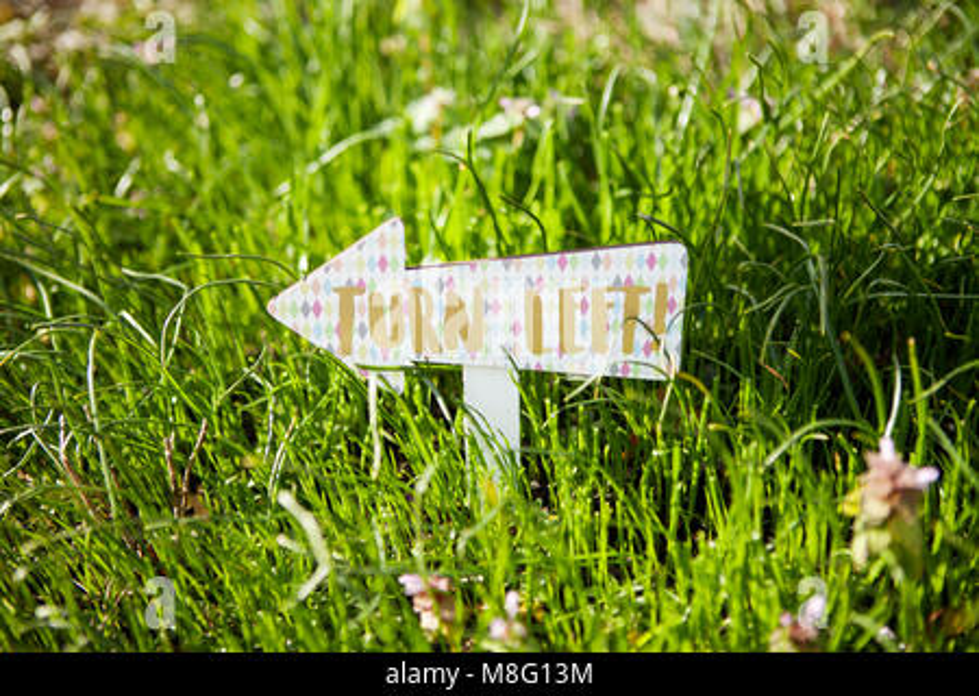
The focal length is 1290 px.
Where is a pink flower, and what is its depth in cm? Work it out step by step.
Position in the image: (431, 601)
Opposite edges: (416, 575), (447, 631)
Apparent size = sqrt((447 - 416)^2 + (631 - 575)^2) = 64 px
Physical size ≈ 2.1 cm
Depth = focal length * physical size / apparent size = 1290 * 2.1 / 64 = 42.3 cm
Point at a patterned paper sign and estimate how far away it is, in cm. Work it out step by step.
Position in the image: (499, 309)
Opposite edges: (268, 305), (682, 314)
Apparent size = sqrt((682 - 268)^2 + (314 - 305)^2) = 414 px
Physical size ≈ 14.7 cm
Depth = focal length * physical size / apparent size = 1290 * 14.7 / 414 = 45.8 cm
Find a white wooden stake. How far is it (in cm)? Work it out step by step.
Position in the image: (494, 412)
Opposite edges: (488, 368), (499, 479)
Apparent size = sqrt((499 - 488)^2 + (479 - 368)^2) = 112 px
Physical size ≈ 4.1 cm
Depth = focal length * physical size / apparent size = 1290 * 4.1 / 112 = 47.2 cm
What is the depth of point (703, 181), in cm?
59.0
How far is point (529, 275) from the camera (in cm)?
45.4
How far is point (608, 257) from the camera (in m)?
0.45
